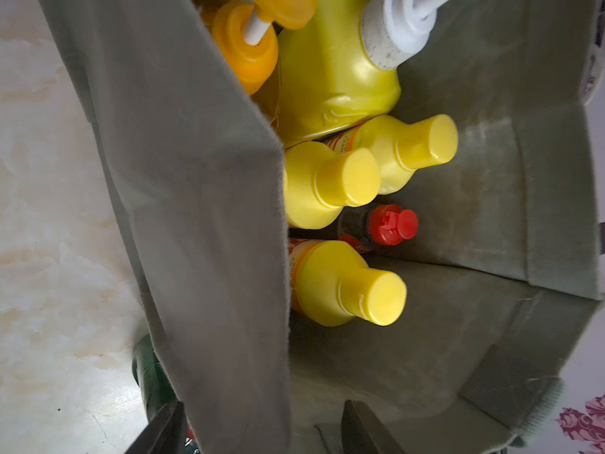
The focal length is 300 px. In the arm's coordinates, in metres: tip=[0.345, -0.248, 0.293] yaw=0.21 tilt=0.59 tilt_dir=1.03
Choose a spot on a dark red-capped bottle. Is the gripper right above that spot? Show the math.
Dark red-capped bottle: at (373, 225)
Going straight down, the gripper lands at: (162, 290)
Error right in the image: about 0.142 m
Error up in the image: about 0.064 m
Image right, in the arm's axes = (cos(yaw), sin(yaw)) = (cos(0.21), sin(0.21)) = (0.978, 0.208)
Image up, in the arm's axes = (-sin(yaw), cos(yaw)) = (-0.208, 0.978)
Move = error right * image right + error up * image up = 0.142 * (0.978, 0.208) + 0.064 * (-0.208, 0.978) = (0.126, 0.092) m
New position = tip + move = (0.345, -0.248) + (0.126, 0.092) = (0.471, -0.156) m
Distance to move = sqrt(0.126^2 + 0.092^2) = 0.156 m
Lined up (within 0.02 m)? 0.156 >= 0.02, so no
